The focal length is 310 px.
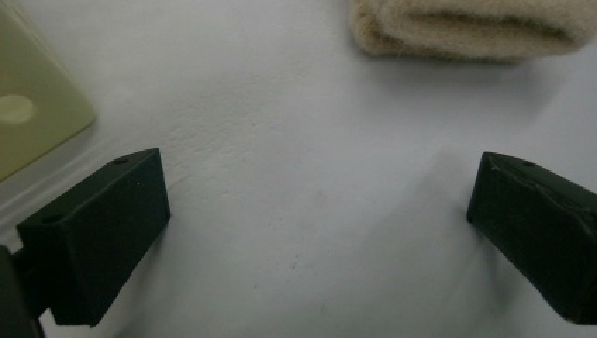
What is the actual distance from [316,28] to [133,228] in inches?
4.12

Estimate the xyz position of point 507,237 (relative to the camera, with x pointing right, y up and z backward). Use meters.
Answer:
(0.050, -0.016, -0.073)

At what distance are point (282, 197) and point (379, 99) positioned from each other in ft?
0.17

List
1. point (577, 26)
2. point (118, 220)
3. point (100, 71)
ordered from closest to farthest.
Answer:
point (118, 220) < point (577, 26) < point (100, 71)

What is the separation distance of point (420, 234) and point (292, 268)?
0.134ft

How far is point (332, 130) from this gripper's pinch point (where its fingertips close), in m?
0.01

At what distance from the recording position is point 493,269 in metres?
0.09

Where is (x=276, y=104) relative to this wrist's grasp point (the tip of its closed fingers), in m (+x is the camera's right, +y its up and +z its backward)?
(-0.013, 0.019, -0.005)

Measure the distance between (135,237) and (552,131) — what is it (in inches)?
5.57

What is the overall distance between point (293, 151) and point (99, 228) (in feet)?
0.20

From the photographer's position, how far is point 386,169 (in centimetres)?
10.3

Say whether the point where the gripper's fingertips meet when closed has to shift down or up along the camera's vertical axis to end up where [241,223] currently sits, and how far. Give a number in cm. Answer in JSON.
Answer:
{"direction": "down", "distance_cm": 2.1}

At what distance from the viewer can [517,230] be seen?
7.0 cm

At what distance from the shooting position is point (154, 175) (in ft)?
0.26

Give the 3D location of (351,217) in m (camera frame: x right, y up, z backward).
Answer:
(0.017, -0.015, -0.096)

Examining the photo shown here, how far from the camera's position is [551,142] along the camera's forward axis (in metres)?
0.11

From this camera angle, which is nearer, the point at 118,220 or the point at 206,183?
the point at 118,220

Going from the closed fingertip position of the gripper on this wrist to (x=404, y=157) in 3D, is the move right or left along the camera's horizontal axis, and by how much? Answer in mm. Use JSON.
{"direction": "right", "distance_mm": 32}

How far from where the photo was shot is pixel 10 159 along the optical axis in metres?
0.09

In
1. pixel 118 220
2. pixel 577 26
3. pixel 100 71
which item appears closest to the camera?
pixel 118 220

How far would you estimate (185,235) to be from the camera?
0.09m

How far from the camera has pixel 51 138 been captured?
97 mm

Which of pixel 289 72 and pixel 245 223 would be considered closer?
pixel 245 223

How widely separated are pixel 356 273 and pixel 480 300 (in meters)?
0.04

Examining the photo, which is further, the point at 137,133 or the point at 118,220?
the point at 137,133

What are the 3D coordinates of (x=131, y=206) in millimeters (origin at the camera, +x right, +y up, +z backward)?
(-39, -9, -70)

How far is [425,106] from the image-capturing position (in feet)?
0.38
